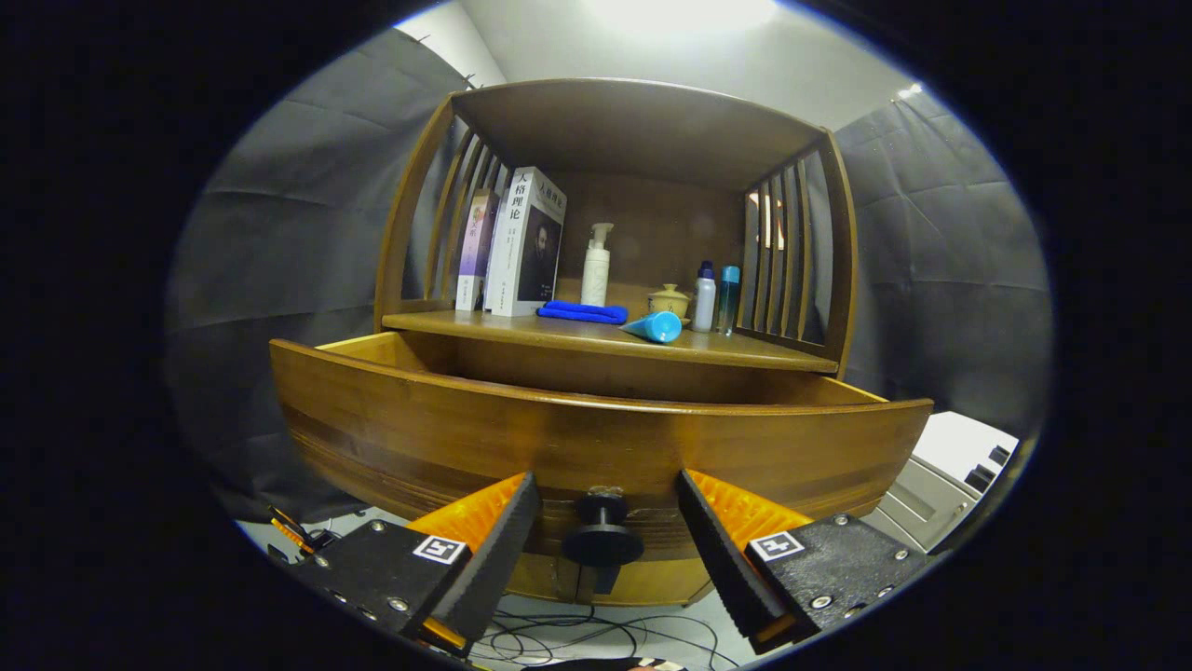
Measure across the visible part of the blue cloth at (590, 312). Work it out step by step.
True size ~ 13.9 cm
Edges: (542, 307), (627, 316)
Apparent size = sqrt((627 - 542)**2 + (316 - 307)**2) = 85 px
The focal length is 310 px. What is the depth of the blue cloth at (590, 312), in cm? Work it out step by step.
Distance = focal length * true size / apparent size = 310 * 13.9 / 85 = 50.7 cm
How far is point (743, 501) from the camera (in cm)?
10.2
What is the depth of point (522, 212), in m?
0.403
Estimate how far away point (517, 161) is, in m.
0.526
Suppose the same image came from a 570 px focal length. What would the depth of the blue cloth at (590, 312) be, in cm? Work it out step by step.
Distance = focal length * true size / apparent size = 570 * 13.9 / 85 = 93.2 cm
